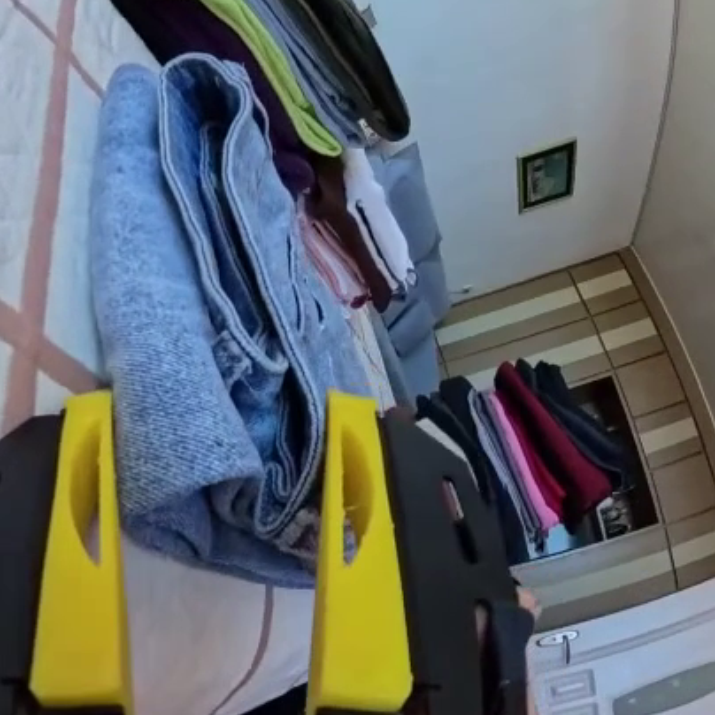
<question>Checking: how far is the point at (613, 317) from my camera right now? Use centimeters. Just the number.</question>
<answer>424</answer>
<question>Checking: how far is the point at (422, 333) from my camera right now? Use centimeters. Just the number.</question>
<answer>396</answer>
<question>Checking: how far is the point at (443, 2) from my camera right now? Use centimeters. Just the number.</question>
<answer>211</answer>
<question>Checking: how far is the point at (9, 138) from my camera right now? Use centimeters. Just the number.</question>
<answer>15</answer>
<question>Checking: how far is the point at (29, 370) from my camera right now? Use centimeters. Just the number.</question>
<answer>13</answer>
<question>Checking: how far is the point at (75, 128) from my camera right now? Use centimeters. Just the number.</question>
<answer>20</answer>
